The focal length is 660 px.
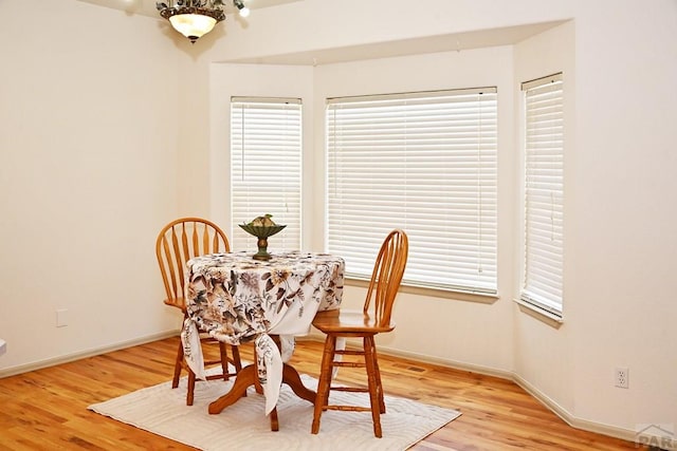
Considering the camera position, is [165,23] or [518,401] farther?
[165,23]

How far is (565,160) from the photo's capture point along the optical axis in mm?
3461

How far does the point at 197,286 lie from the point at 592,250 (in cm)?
199

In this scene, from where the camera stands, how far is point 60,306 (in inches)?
177

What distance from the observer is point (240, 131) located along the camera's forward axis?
5000mm

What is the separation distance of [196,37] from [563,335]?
2728mm

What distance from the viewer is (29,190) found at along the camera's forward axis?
168 inches

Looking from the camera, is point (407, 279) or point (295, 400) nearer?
point (295, 400)

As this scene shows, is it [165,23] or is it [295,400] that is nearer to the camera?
[295,400]

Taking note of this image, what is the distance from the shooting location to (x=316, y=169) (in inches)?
198

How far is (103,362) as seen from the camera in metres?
4.54

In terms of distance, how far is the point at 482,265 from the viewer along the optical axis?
4316 mm

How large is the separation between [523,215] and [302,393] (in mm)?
1714

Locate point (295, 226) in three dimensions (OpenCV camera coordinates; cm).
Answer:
(-33, 1, 507)

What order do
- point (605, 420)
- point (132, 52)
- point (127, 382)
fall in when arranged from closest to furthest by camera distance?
point (605, 420) → point (127, 382) → point (132, 52)

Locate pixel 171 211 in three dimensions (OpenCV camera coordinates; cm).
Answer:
(-131, -11, 520)

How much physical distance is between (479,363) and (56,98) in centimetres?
331

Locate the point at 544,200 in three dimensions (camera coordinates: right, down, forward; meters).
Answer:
(1.18, -0.15, 3.78)

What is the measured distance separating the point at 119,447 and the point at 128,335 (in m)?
1.93

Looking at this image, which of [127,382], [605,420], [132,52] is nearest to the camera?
[605,420]

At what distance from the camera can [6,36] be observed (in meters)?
4.12

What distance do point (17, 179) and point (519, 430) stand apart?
132 inches

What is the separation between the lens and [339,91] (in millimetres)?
4871
